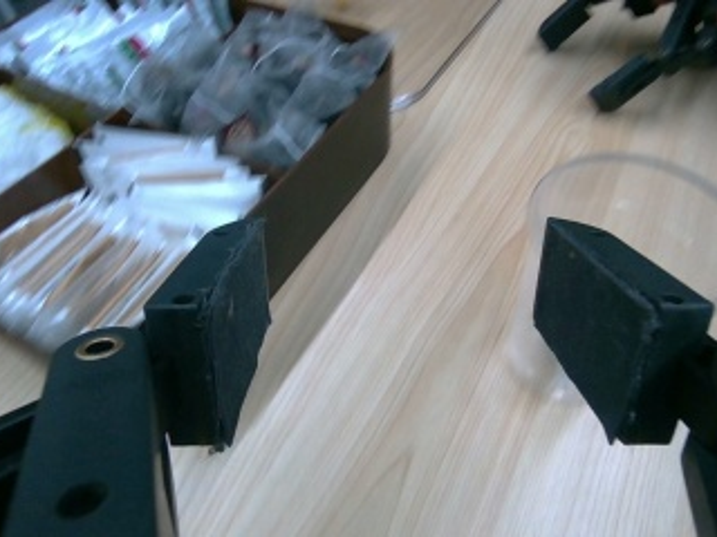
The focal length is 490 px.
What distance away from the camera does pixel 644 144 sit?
0.318 metres

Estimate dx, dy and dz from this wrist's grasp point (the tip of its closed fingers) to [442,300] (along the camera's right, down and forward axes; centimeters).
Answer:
(3.1, 1.0, 13.9)

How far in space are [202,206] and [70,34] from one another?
194mm

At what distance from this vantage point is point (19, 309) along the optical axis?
19.7 centimetres

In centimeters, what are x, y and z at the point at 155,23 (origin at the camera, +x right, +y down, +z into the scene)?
(-12.7, -15.4, 30.3)

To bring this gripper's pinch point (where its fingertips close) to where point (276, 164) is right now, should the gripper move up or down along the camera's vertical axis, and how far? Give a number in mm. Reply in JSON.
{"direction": "up", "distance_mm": 58}

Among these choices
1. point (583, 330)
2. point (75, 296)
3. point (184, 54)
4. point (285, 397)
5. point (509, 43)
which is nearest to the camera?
point (583, 330)

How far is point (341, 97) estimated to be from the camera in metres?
0.255

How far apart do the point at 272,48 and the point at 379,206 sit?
116 mm

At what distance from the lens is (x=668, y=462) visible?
0.651ft

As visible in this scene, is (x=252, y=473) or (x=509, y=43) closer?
(x=252, y=473)

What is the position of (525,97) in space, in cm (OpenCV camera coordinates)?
(12.3, -12.7, 35.5)

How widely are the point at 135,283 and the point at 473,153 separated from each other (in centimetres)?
22.0

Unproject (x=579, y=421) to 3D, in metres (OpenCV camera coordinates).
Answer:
(0.097, 0.067, 0.210)

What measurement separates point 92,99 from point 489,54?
29.6 cm

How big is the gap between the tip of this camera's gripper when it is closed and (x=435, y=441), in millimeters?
120

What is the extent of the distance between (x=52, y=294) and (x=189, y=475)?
0.094 meters

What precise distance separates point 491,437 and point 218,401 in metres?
0.161

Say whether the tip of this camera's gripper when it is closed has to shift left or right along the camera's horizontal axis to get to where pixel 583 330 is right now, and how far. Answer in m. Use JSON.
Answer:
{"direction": "right", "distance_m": 0.030}

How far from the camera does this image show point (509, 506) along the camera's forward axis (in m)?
0.192

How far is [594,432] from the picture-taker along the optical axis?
0.679 feet

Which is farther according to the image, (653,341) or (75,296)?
(75,296)

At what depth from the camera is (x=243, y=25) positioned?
1.036 ft

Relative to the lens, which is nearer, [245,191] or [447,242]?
[245,191]

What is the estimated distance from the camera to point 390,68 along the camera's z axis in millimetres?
278

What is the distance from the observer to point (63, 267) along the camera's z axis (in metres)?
0.210

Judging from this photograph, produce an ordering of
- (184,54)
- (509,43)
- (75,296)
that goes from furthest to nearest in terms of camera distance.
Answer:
(509,43) > (184,54) > (75,296)
